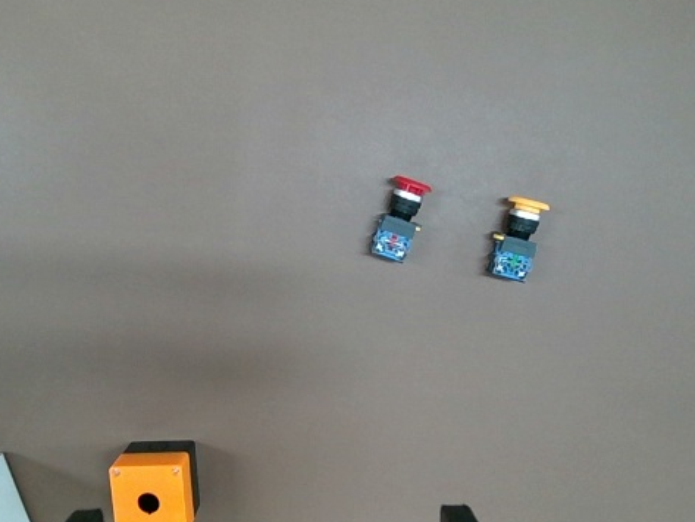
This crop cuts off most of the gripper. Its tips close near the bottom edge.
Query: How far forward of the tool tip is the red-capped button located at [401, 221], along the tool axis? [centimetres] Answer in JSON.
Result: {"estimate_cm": 38.9}
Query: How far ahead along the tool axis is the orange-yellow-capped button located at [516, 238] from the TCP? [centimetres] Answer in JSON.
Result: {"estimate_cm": 38.5}
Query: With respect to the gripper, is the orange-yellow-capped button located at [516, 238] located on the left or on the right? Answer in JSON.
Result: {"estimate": "right"}
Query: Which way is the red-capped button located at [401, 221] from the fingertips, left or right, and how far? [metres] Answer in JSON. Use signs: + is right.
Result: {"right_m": 0.101}
